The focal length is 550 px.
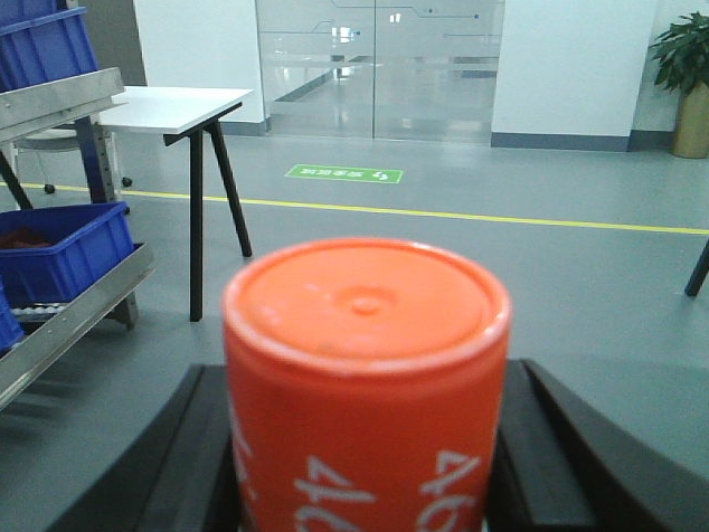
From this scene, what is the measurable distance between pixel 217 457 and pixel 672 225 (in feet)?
10.41

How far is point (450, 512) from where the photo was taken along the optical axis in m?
0.08

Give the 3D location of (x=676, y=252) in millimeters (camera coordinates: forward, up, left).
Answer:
(2533, 65, -1456)

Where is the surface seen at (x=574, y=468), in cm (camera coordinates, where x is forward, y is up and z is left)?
(8.3, -3.0, -3.2)

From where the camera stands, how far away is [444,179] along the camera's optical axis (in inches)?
138.67

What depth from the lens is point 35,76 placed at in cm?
128.2

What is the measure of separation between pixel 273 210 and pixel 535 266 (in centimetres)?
142.6

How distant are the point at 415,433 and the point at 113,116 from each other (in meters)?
2.00

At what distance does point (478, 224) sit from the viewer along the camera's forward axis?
9.410 ft

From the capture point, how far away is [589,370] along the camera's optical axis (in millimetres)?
1791

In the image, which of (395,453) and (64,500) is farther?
(64,500)

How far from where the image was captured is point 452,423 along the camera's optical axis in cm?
7.4

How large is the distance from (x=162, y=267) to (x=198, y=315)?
52.1cm

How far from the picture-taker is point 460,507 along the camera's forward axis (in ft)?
0.26

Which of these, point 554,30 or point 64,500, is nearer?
point 64,500

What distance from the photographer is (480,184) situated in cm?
340.4

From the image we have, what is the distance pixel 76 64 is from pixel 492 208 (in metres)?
2.22

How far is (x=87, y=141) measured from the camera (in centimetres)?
166.9

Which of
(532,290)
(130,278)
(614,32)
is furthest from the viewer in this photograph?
(614,32)

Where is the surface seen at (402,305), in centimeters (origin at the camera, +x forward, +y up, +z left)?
(8.4, -0.6, -0.7)

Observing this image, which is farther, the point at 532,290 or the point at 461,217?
the point at 461,217

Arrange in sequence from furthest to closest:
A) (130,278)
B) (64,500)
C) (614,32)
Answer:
(614,32) > (130,278) > (64,500)

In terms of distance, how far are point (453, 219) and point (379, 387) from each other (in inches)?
114.47
